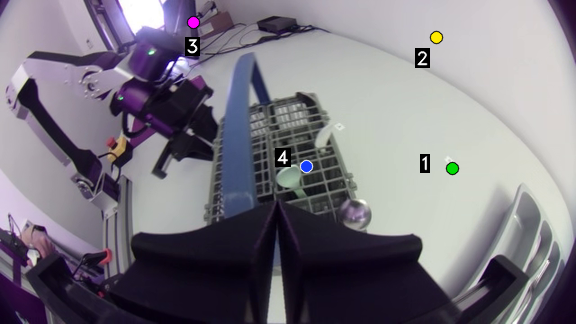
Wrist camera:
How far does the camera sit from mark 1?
Depth: 26.9 cm.
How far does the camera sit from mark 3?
Roughly 67.6 cm from the viewpoint.
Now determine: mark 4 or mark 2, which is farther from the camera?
Mark 2 is more distant.
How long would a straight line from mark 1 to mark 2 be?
37.5 cm
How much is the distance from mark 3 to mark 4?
My estimate is 82.5 cm.
